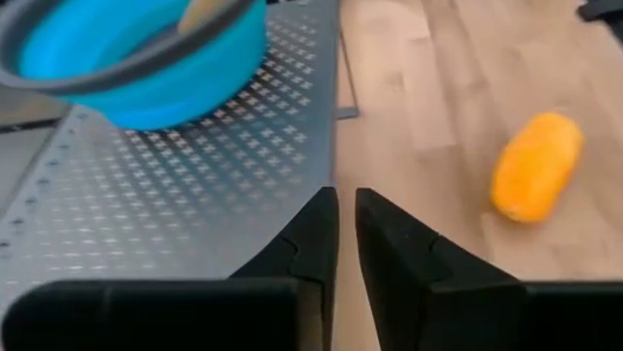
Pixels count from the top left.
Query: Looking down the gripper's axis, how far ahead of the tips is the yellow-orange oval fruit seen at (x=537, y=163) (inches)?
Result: Around 7.3 in to go.
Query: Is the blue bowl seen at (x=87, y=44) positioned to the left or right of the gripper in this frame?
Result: Left for the blue bowl seen at (x=87, y=44).
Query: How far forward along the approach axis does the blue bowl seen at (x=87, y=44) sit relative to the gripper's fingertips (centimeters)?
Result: Still 21.8 cm.
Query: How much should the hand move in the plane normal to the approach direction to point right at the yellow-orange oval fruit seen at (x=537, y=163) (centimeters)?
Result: The alignment correction needed for the yellow-orange oval fruit seen at (x=537, y=163) in the end effector's frame is 17.0 cm right and 6.6 cm down.
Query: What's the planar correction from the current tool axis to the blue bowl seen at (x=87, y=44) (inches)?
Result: The sideways and vertical offset from the gripper's axis to the blue bowl seen at (x=87, y=44) is 7.6 in left and 0.9 in up.
